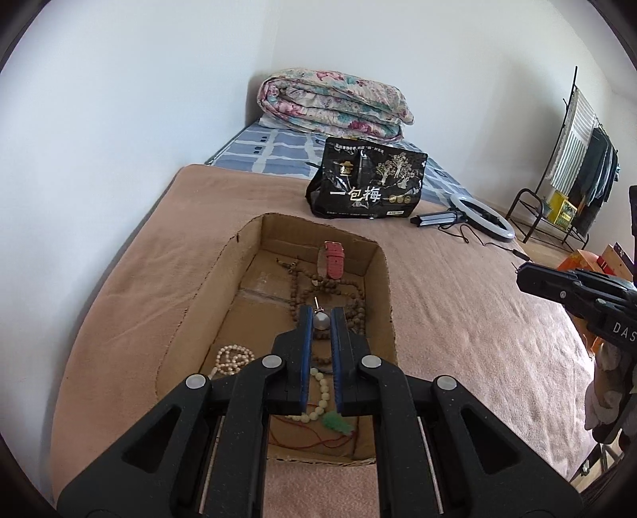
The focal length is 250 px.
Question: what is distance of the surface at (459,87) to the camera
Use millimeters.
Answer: 1257 mm.

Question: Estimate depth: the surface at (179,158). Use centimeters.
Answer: I'd estimate 45.3 cm.

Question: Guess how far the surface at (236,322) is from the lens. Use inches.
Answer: The camera is 9.7 in from the surface at (236,322).

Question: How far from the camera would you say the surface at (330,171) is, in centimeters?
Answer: Maybe 40.6 cm.

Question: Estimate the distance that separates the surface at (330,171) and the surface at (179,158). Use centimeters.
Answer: It comes to 33.7 cm.

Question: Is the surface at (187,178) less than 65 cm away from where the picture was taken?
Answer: Yes

